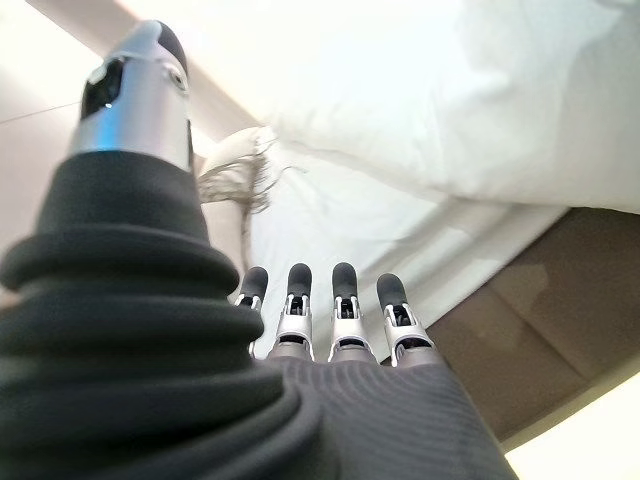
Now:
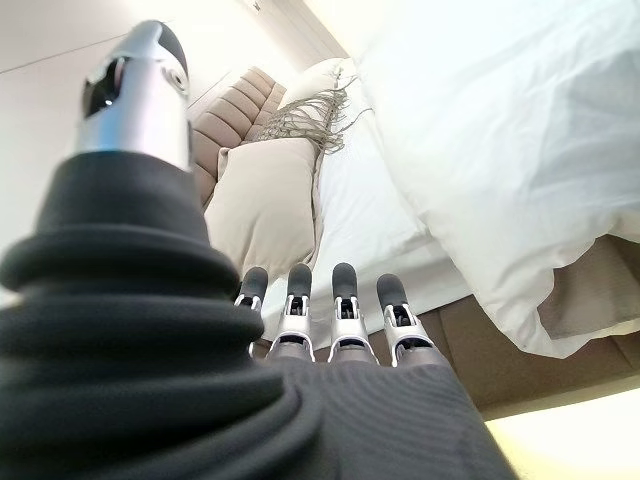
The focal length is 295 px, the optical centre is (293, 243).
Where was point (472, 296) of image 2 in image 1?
hidden
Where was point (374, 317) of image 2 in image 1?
hidden
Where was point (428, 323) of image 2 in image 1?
hidden
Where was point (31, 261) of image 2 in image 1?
on the gripper
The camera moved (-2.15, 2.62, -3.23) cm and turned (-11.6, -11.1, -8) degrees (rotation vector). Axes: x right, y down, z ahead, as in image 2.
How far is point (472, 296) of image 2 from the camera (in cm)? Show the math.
In image 1: hidden, so can't triangulate
Estimated depth ≈ 51.0 cm
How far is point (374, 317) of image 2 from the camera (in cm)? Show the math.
In image 1: hidden, so can't triangulate
Estimated depth ≈ 63.4 cm
